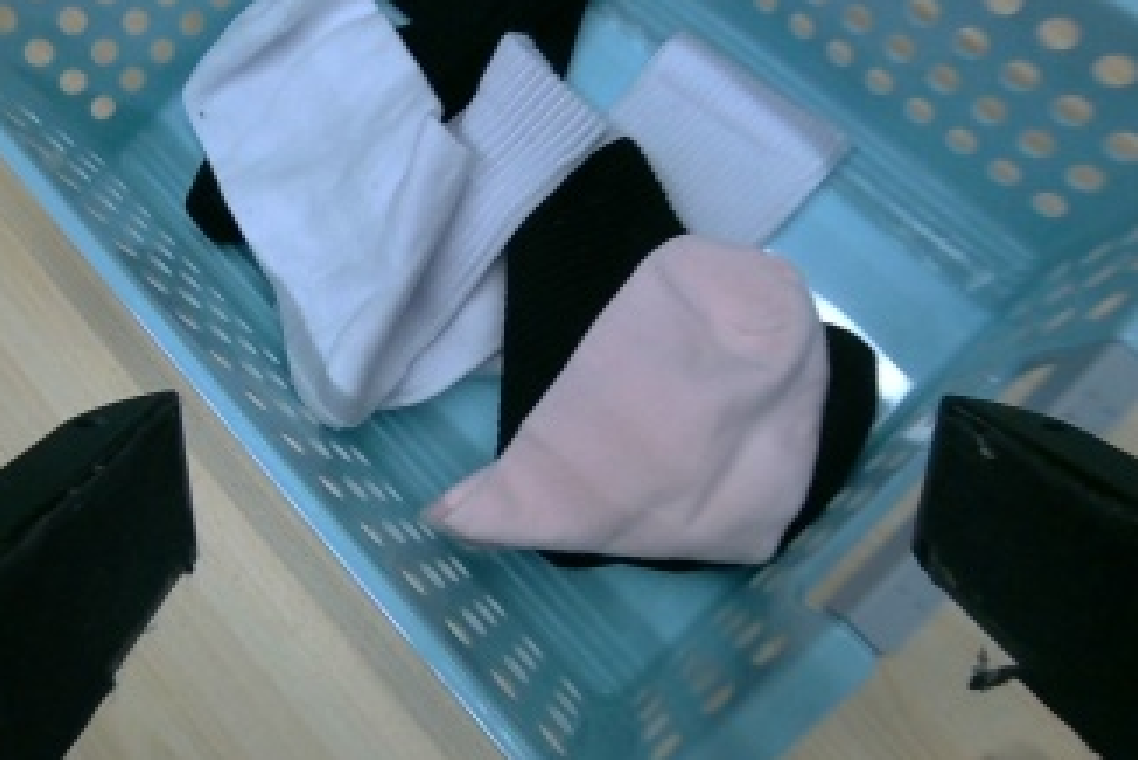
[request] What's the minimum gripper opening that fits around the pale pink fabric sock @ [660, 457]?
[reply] 9.5 centimeters
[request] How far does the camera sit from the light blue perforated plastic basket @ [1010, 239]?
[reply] 23.2 centimeters
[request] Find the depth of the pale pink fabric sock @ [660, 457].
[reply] 19.9 centimeters
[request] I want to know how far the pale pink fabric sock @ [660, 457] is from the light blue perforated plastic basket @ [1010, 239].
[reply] 13.5 centimeters
